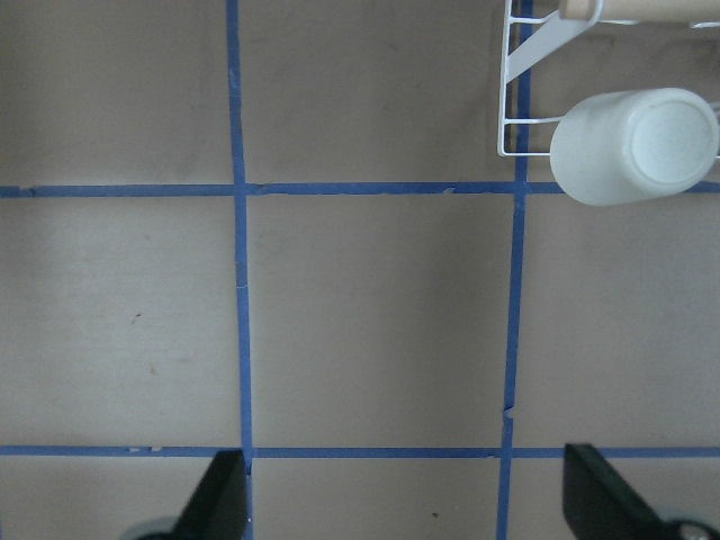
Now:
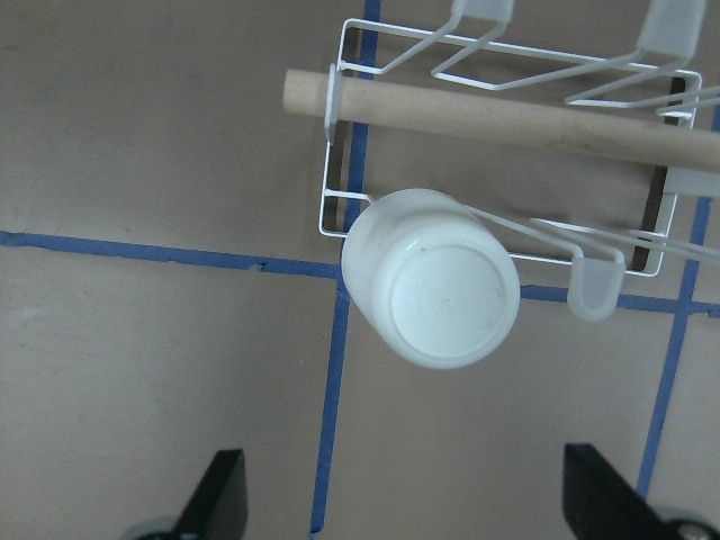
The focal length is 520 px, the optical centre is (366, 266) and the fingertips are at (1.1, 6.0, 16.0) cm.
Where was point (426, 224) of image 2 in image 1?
[646, 93]
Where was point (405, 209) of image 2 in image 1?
[611, 97]
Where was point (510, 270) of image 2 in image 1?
[711, 115]
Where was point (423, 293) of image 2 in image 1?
[653, 138]
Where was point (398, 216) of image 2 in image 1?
[612, 100]
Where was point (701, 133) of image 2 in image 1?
out of view
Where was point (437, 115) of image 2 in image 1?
[665, 5]
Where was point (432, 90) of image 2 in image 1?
out of view
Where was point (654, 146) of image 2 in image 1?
out of view
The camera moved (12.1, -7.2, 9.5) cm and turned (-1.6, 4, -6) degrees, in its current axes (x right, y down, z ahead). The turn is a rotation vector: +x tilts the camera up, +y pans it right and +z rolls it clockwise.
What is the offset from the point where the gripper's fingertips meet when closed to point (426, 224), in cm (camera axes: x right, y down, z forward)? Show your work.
In image 1: (646, 93)
Lens distortion: small
With the camera's turn undone = (646, 93) rotated by (1.6, -4, 6) degrees = (620, 111)
Parallax in x = 620 - 426 = 194 px
Pixels from centre = 620 - 366 = 254 px
Depth = (focal length * move right - pixels from centre * move ahead) / parallax = (520 * 12.1 - 254 * 9.5) / 194 = (6292 - 2413) / 194 = 3879 / 194 = 20.0 cm
Right of the camera = (x - centre x) * depth / focal length = (426 - 366) * 20.0 / 520 = 2.3 cm
Down from the camera = (y - centre y) * depth / focal length = (224 - 266) * 20.0 / 520 = -1.6 cm
Offset = (right, down, depth) - fingertips = (2.3, -1.6, 20.0) - (1.1, 6.0, 16.0) = (1.2, -7.6, 4.0) cm
Between the fingers? no
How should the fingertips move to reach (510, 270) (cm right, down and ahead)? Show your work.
In image 1: (711, 115)
Lens distortion: small
With the camera's turn undone = (711, 115) rotated by (1.6, -4, 6) degrees = (677, 140)
Parallax in x = 677 - 510 = 167 px
Pixels from centre = 677 - 366 = 311 px
Depth = (focal length * move right - pixels from centre * move ahead) / parallax = (520 * 12.1 - 311 * 9.5) / 167 = (6292 - 2954.5) / 167 = 3337.5 / 167 = 20.0 cm
Right of the camera = (x - centre x) * depth / focal length = (510 - 366) * 20.0 / 520 = 5.5 cm
Down from the camera = (y - centre y) * depth / focal length = (270 - 266) * 20.0 / 520 = 0.2 cm
Offset = (right, down, depth) - fingertips = (5.5, 0.2, 20.0) - (1.1, 6.0, 16.0) = (4.4, -5.8, 4.0) cm
Between the fingers? no
